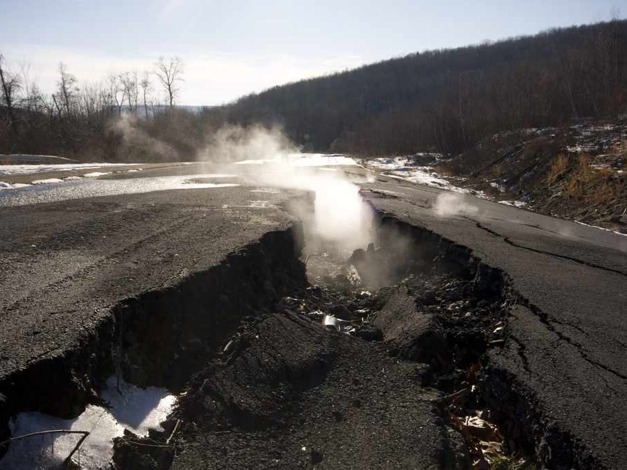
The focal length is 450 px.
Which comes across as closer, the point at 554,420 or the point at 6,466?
the point at 6,466

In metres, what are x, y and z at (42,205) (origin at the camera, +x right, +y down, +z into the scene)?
(-3.95, -0.43, 6.62)

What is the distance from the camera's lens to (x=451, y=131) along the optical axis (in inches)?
1397

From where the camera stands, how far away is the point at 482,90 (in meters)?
56.1

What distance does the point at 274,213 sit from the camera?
22.0 feet

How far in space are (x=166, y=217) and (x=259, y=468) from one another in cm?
442

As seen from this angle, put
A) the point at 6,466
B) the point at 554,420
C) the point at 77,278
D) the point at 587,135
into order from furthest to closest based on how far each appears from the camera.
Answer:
1. the point at 587,135
2. the point at 77,278
3. the point at 554,420
4. the point at 6,466

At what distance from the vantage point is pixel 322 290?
5.21m

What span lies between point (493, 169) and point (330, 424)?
19270 millimetres

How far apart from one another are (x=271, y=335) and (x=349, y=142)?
6385 centimetres

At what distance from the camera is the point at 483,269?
487cm

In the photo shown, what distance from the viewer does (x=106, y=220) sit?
567cm

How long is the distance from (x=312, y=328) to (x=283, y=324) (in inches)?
9.5

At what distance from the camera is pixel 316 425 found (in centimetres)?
259

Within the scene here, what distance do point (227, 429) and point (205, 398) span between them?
0.85 ft

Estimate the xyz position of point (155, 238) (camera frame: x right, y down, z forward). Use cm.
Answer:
(-168, 4, 485)

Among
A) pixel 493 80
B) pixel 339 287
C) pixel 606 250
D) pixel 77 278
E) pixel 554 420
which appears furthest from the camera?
pixel 493 80

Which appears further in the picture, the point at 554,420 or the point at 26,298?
the point at 26,298

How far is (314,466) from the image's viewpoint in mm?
2295

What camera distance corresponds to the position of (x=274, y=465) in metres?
2.29

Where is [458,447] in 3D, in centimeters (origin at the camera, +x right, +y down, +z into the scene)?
(77, 113, 241)

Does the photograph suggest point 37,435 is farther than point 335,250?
No

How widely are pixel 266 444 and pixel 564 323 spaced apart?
8.40 feet
